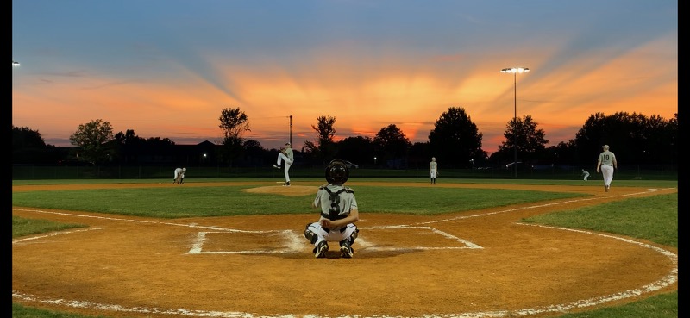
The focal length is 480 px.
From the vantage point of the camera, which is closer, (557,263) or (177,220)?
(557,263)

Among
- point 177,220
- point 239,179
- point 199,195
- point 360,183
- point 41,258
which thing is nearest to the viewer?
point 41,258

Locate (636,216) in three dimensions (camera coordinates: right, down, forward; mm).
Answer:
(9087, 1804, 14898)

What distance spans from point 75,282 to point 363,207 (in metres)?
12.8

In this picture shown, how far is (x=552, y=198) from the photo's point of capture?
22.6 m

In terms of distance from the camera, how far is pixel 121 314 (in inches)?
223

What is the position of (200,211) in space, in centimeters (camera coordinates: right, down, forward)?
(-526, 192, 1738)

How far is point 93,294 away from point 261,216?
9742mm

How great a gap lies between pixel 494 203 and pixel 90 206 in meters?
16.7

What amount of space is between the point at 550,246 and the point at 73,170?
60.3 meters

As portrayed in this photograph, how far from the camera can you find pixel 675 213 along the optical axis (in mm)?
15617

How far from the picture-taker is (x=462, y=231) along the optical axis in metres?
12.7

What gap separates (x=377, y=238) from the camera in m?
11.6

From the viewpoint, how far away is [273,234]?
12062 mm

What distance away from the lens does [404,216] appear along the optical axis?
16.3 metres

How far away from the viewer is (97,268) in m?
8.17

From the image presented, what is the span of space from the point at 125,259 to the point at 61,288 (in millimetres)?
2055

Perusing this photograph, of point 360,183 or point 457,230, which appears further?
point 360,183

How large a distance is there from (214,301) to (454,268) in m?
4.05

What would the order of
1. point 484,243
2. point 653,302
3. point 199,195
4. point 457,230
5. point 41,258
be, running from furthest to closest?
point 199,195
point 457,230
point 484,243
point 41,258
point 653,302

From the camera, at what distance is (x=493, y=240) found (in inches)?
445

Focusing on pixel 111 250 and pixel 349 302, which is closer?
pixel 349 302

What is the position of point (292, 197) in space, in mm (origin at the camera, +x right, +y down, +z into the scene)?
(-2499, 1859, 22859)
